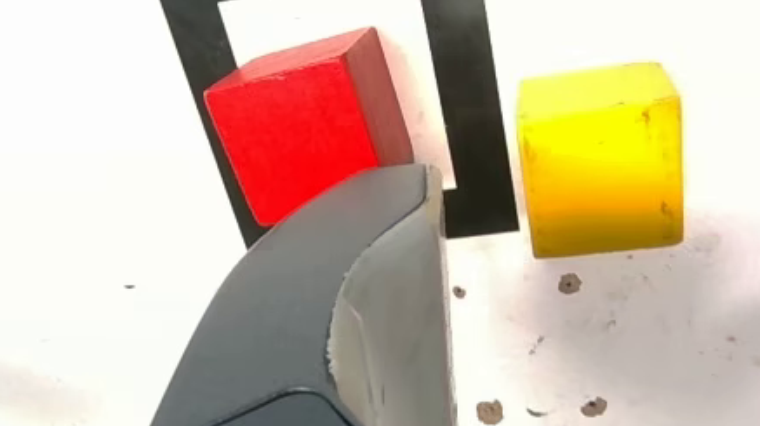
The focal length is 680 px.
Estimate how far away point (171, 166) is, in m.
0.232
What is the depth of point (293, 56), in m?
0.188
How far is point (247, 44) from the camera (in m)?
0.209
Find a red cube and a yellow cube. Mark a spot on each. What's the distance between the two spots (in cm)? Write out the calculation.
Red cube: pixel (301, 133), depth ≈ 17.7 cm
Yellow cube: pixel (602, 160), depth ≈ 16.9 cm
Offset in the image plane ≈ 7.7 cm
Depth offset = 17.7 − 16.9 = 0.8 cm
Total distance = √(offset in the image plane² + depth offset²) = √(7.7² + 0.8²) = 7.7 cm
